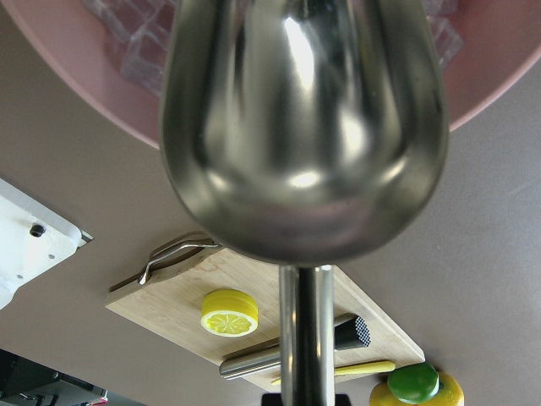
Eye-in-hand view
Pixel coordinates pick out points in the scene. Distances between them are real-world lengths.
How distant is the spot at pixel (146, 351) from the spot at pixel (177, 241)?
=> approx. 0.254 metres
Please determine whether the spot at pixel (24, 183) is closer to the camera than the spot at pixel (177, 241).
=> yes
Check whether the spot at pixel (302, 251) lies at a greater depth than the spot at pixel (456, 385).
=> no
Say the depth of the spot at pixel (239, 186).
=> approx. 0.111 metres
